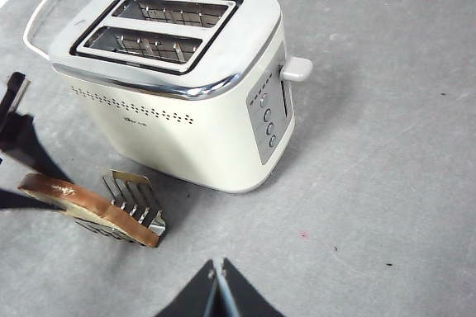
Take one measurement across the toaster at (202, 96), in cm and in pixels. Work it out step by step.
Real size ≈ 24.1 cm
Edges: (77, 96), (291, 96)
Size in pixels = 291 − 77 = 214 px
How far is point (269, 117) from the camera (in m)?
0.391
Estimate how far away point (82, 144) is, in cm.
59.3
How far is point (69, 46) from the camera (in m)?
0.401
